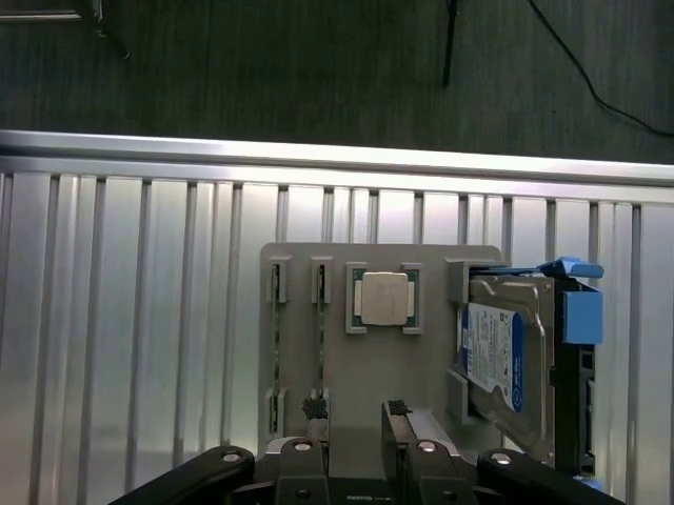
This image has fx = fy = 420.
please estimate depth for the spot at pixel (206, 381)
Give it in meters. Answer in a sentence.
The depth is 0.355 m.
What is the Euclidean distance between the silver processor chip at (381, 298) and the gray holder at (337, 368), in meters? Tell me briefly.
Somewhere around 0.071 m.
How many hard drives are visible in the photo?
One hard drive
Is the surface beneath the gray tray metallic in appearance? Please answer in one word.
Yes
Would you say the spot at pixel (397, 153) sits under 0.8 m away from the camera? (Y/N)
Y
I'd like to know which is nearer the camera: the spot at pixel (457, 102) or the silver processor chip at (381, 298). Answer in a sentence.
That would be the silver processor chip at (381, 298).
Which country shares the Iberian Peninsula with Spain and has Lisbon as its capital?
Portugal shares the Iberian Peninsula with Spain and has Lisbon as its capital.
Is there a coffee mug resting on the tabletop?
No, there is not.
